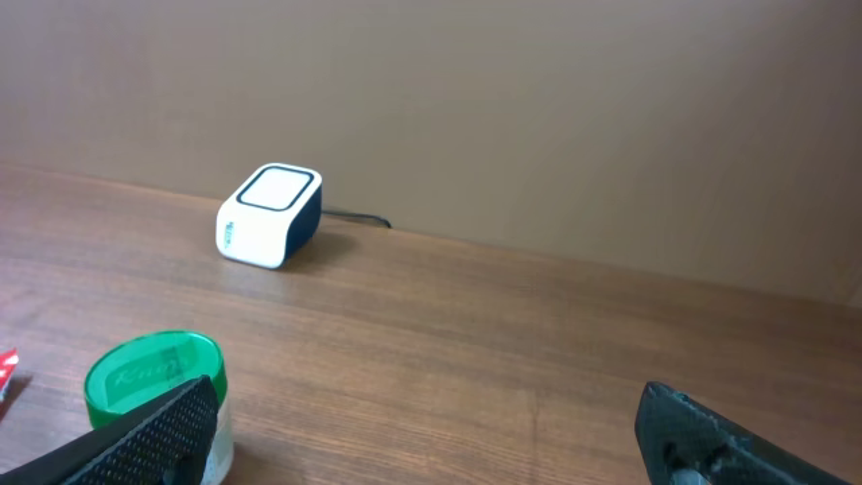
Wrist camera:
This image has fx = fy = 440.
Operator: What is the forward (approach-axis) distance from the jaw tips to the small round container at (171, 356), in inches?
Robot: Roughly 4.6 in ahead of the tips.
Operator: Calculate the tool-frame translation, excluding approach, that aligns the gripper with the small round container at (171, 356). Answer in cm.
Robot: Go 14.1 cm left and 8.6 cm down.
